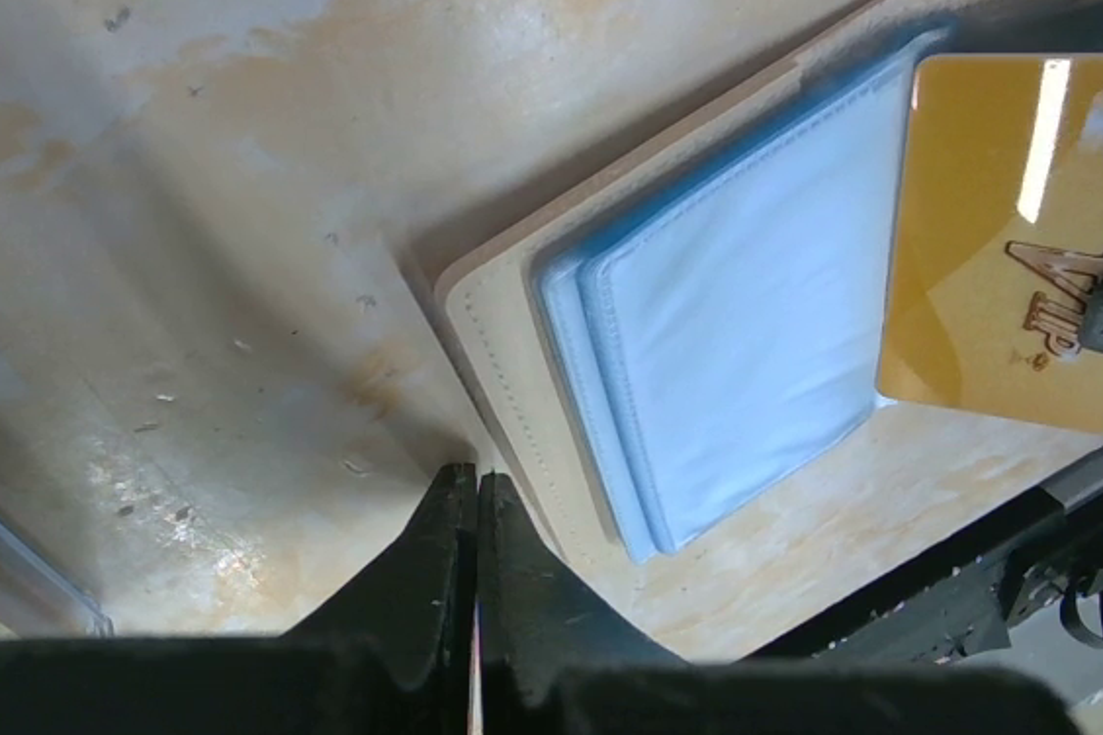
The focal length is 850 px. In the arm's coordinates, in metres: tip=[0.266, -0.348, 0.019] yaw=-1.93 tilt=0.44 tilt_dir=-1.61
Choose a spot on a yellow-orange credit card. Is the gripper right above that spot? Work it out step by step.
Yellow-orange credit card: pixel (1096, 165)
Where the gripper would land: (462, 476)
Gap right in the picture: about 0.089 m
Gap up in the picture: about 0.057 m
Picture right, in the arm's axes = (cos(yaw), sin(yaw)) = (cos(-1.93), sin(-1.93)) = (-0.352, -0.936)
Picture up, in the arm's axes = (-sin(yaw), cos(yaw)) = (0.936, -0.352)
Move = gap right * picture right + gap up * picture up = 0.089 * (-0.352, -0.936) + 0.057 * (0.936, -0.352) = (0.022, -0.103) m
New position = tip + move = (0.266, -0.348) + (0.022, -0.103) = (0.288, -0.451) m
Length of the move = sqrt(0.022^2 + (-0.103)^2) = 0.105 m
Lined up (within 0.02 m)? 0.105 >= 0.02, so no
